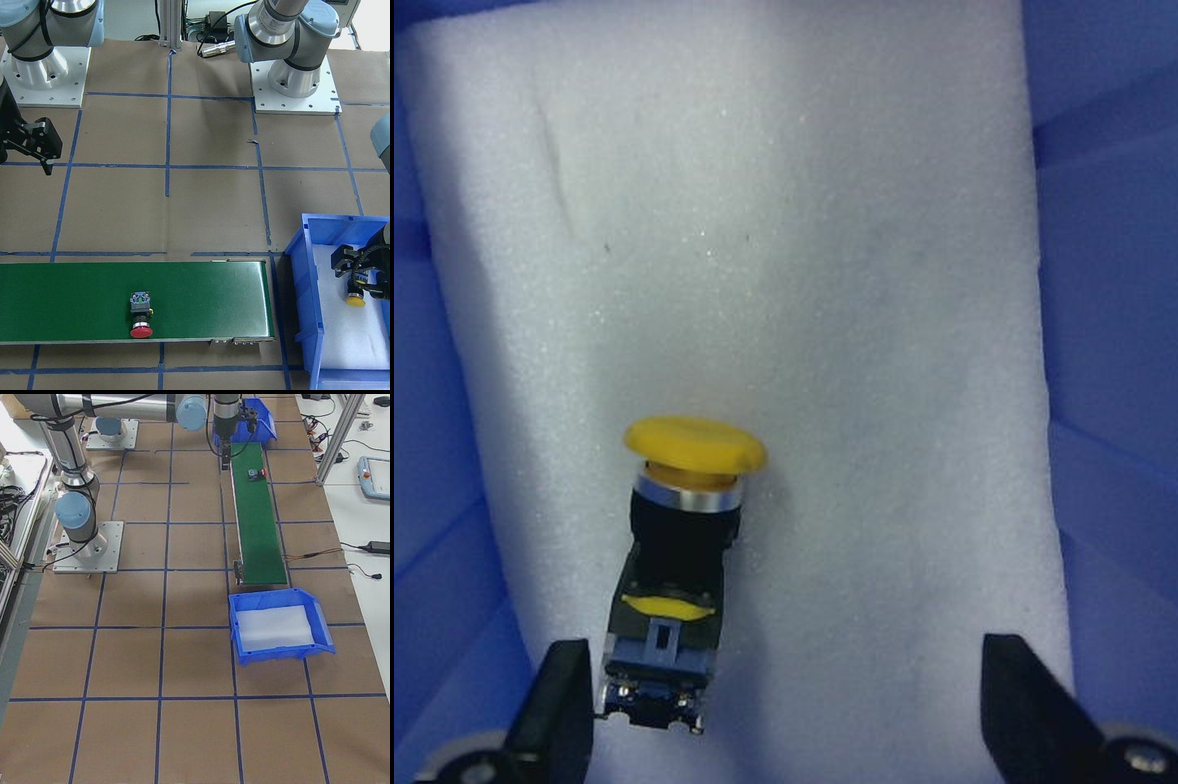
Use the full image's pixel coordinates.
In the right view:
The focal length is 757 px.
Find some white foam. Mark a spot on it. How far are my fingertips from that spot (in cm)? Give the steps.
Where the fingertips would meet: at (781, 666), depth ≈ 16.0 cm
White foam: at (852, 247), depth ≈ 21.4 cm
Forward = object depth − fingertip depth = 21.4 − 16.0 = 5.4 cm
Right of the fingertips ≈ 2.4 cm
Down from the fingertips ≈ -9.9 cm
Total distance = √(forward² + right² + down²) = √(5.4² + 2.4² + (-9.9)²) = 11.5 cm
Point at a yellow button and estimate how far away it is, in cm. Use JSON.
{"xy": [677, 564], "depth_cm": 19.9}
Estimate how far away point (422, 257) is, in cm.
21.3
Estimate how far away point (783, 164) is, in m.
0.211
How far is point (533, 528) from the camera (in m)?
0.227
